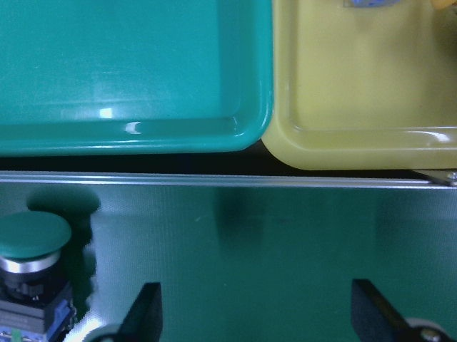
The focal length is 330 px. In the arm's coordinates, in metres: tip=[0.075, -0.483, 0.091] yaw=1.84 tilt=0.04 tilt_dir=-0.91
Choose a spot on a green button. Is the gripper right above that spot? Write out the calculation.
Green button: pixel (31, 234)
Going straight down, the gripper lands at: (252, 269)
Offset right in the picture ~ -0.120 m
Offset up in the picture ~ 0.024 m
Picture right, in the arm's axes = (cos(yaw), sin(yaw)) = (cos(1.84), sin(1.84)) = (-0.266, 0.964)
Picture up, in the arm's axes = (-sin(yaw), cos(yaw)) = (-0.964, -0.266)
Move = offset right * picture right + offset up * picture up = -0.120 * (-0.266, 0.964) + 0.024 * (-0.964, -0.266) = (0.009, -0.122) m
New position = tip + move = (0.075, -0.483) + (0.009, -0.122) = (0.084, -0.605) m
Distance to move = sqrt(0.009**2 + (-0.122)**2) = 0.122 m
Lined up (within 0.02 m)? 0.122 >= 0.02, so no
